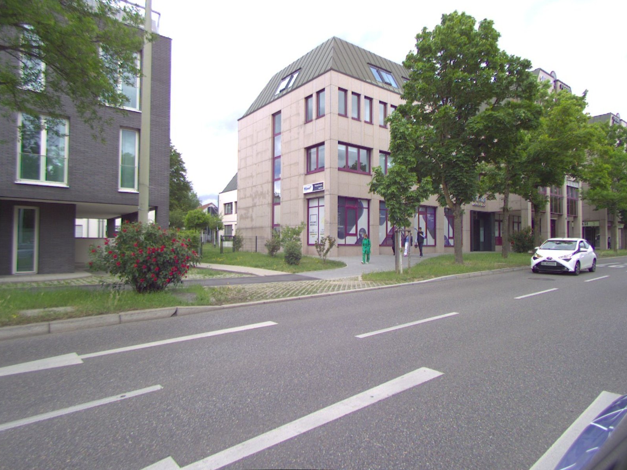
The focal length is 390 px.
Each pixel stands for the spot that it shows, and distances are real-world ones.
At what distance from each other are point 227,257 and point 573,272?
1724cm

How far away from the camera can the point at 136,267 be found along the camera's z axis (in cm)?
780

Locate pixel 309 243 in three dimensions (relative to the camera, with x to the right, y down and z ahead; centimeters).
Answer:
(-29, 52, 2573)

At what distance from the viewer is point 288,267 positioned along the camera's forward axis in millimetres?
17912

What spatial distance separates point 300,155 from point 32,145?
49.4 feet

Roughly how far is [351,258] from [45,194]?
14.7 m

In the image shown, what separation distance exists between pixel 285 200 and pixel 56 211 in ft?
47.8

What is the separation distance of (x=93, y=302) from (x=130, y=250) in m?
1.27

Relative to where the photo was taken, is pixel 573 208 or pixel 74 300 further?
pixel 573 208

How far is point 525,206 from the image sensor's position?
109 feet

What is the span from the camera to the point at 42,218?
15444 mm

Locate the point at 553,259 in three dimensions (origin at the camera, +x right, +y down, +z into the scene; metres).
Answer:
(9.65, 0.94, 16.31)

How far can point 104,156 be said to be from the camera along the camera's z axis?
51.4 ft

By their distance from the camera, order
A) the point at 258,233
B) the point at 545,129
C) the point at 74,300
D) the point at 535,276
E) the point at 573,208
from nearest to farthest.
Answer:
1. the point at 74,300
2. the point at 535,276
3. the point at 545,129
4. the point at 258,233
5. the point at 573,208

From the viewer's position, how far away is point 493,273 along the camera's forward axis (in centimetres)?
1572

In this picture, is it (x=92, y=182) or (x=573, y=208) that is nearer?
(x=92, y=182)

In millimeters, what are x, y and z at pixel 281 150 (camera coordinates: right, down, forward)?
(-2317, -5794, 27737)

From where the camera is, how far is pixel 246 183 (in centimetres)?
3173

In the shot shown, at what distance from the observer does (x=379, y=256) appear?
23487mm

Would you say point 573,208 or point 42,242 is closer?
point 42,242

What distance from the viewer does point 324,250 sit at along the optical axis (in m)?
20.0

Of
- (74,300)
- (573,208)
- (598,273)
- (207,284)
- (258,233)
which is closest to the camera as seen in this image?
(74,300)

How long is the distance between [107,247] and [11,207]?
1019 centimetres
